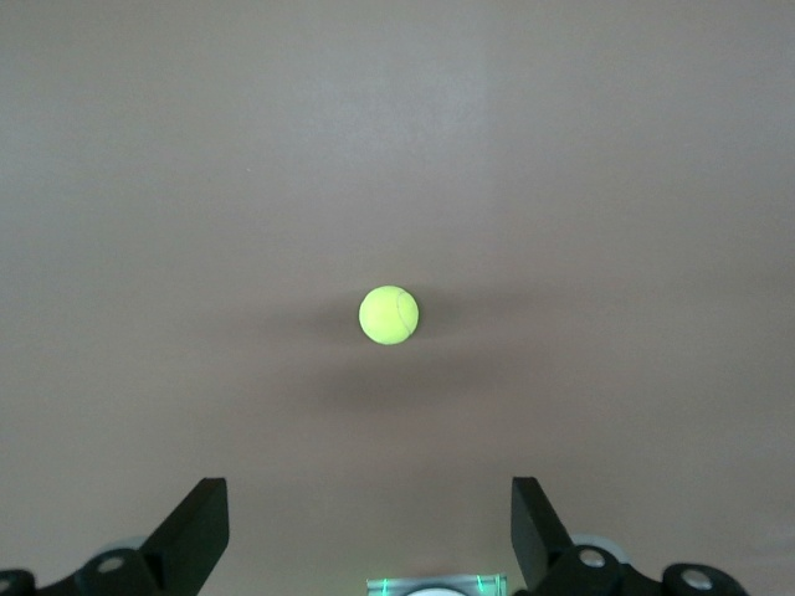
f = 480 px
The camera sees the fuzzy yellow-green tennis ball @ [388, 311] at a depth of 0.542 meters.
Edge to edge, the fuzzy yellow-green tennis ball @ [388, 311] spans 0.067 meters.
